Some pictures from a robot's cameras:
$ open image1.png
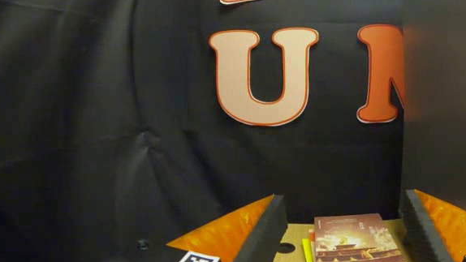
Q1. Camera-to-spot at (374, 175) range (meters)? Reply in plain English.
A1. It's roughly 0.687 meters from the lens.

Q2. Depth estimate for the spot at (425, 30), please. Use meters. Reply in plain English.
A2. About 0.328 meters.

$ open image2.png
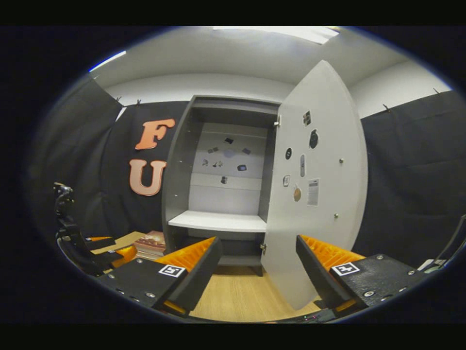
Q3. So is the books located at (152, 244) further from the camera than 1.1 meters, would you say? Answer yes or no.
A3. No.

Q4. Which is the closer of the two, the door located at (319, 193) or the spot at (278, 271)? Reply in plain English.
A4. The door located at (319, 193), by the look of it.

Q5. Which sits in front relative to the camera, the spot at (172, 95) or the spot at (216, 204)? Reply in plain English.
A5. It looks like the spot at (216, 204) is nearer.

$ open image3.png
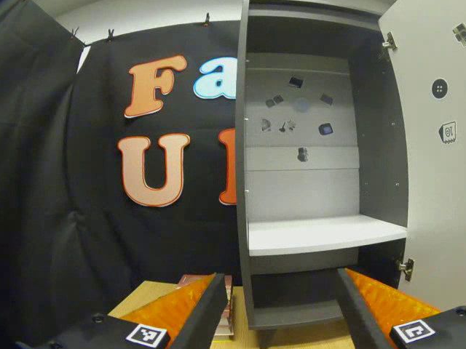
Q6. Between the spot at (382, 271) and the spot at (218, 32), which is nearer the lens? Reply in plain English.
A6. The closer one is the spot at (382, 271).

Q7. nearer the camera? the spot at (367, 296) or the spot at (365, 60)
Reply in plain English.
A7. The closer one is the spot at (367, 296).

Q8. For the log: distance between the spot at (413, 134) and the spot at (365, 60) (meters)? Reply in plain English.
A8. Somewhere around 0.347 meters.

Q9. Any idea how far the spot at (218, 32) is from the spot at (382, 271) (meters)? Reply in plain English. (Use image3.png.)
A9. It's about 1.241 meters.

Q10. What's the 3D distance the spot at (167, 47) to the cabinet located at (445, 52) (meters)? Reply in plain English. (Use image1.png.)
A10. They're about 0.762 meters apart.

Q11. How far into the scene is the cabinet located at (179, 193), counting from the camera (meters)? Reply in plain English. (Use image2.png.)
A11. Close to 0.685 meters.

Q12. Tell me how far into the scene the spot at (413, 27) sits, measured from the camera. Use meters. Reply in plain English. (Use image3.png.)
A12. It's about 0.269 meters away.

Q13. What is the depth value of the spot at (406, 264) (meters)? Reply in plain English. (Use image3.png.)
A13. Close to 0.350 meters.

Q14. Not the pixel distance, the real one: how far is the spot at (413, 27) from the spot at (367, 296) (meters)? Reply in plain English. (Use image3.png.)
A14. Just about 0.532 meters.

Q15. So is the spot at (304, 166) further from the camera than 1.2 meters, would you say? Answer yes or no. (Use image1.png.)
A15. No.

